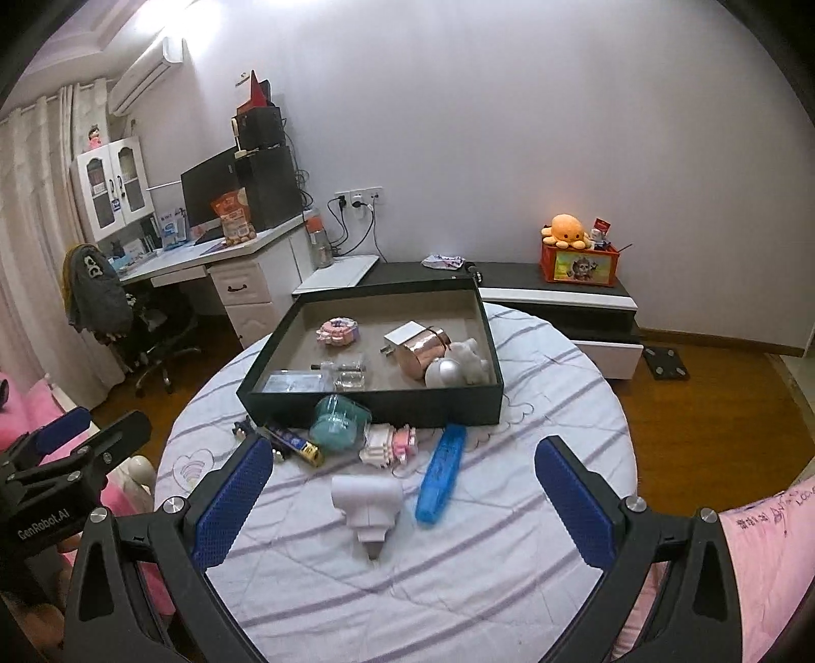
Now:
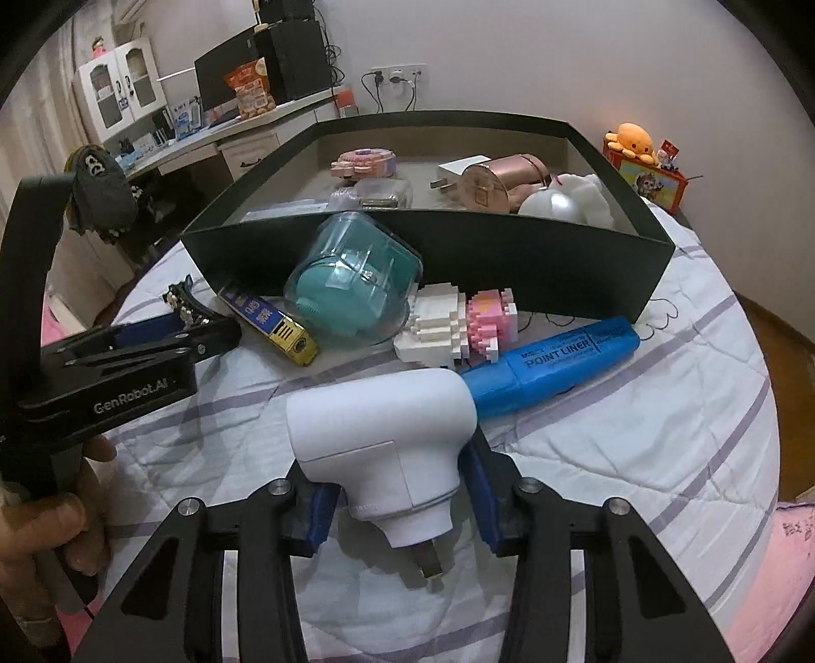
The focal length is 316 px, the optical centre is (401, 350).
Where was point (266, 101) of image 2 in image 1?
[247, 230]
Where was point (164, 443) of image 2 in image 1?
hidden
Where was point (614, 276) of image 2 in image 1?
[471, 405]
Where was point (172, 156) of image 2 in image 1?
[164, 271]
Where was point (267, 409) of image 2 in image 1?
[304, 488]
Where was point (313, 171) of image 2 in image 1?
[303, 332]
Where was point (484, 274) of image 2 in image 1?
[405, 412]
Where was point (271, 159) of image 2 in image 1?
[277, 331]
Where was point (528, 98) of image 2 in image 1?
[472, 208]
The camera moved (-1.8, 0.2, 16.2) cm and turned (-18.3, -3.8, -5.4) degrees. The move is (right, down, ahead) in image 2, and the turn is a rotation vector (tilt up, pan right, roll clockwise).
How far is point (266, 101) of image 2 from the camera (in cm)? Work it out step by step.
In image 1: (247, 230)
Lens distortion: too large to triangulate
Depth ≈ 76.8 cm
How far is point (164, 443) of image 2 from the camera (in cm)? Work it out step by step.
In image 1: hidden, so can't triangulate
Depth ≈ 12.8 cm
